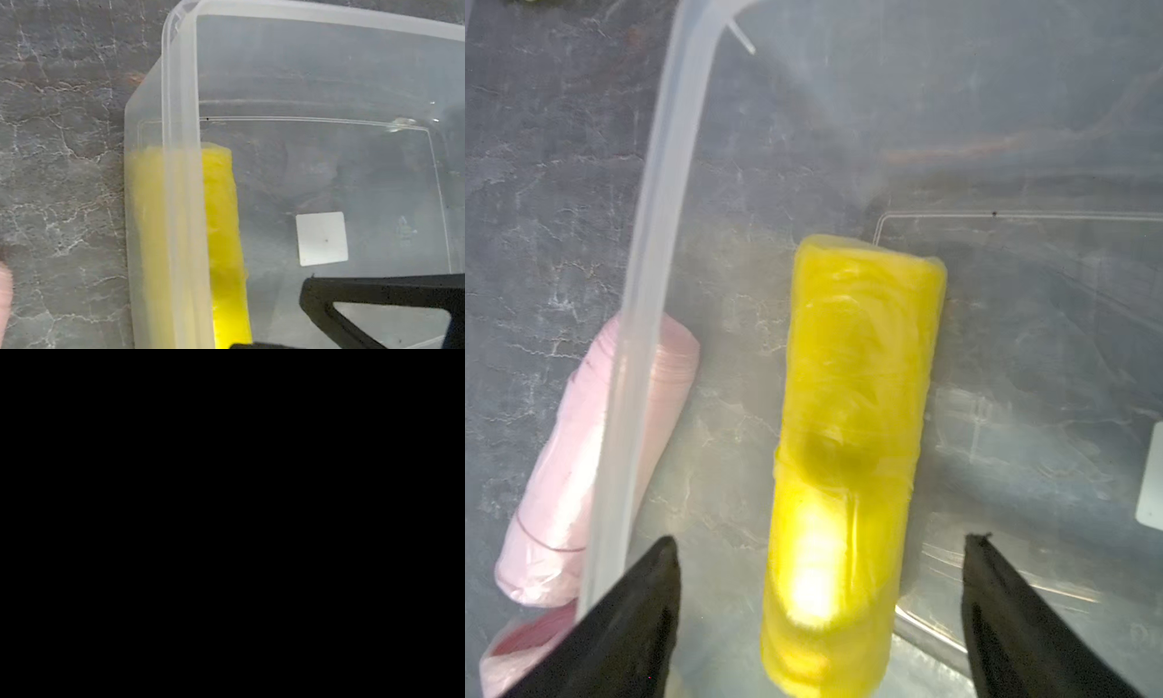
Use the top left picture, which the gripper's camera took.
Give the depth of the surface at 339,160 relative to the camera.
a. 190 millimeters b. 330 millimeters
b. 330 millimeters
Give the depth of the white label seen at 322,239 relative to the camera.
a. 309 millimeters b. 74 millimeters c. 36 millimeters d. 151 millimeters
a. 309 millimeters
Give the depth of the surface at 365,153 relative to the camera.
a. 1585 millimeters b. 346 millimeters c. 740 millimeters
b. 346 millimeters
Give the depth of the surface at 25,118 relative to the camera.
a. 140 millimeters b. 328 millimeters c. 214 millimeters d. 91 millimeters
c. 214 millimeters
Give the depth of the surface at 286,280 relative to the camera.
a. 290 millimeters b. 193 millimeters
a. 290 millimeters
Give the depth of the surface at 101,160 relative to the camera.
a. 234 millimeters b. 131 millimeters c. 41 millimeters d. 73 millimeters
a. 234 millimeters
